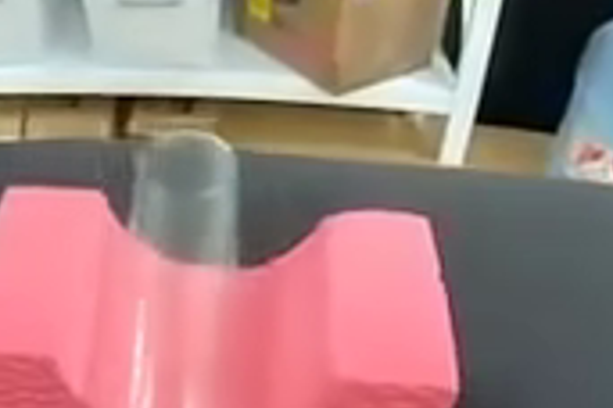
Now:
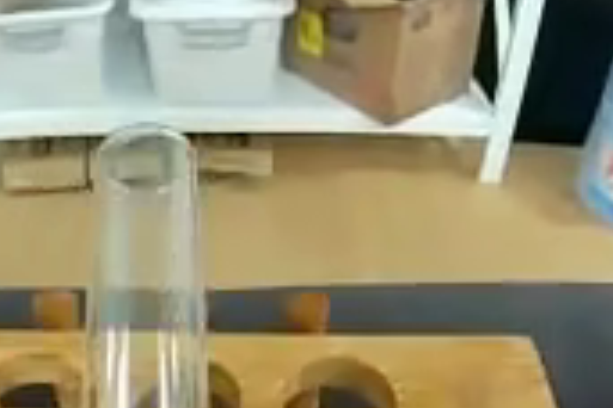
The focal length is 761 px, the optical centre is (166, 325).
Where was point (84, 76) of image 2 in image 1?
[23, 34]
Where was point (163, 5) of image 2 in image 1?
out of view
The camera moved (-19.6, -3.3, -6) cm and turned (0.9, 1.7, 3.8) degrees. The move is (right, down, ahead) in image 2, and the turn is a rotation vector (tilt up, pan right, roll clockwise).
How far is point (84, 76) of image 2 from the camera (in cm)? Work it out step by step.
In image 1: (23, 34)
Lens distortion: too large to triangulate
Depth by eye ~ 143.3 cm
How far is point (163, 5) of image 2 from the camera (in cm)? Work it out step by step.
In image 1: out of view, so can't triangulate
Depth by eye ~ 131.4 cm
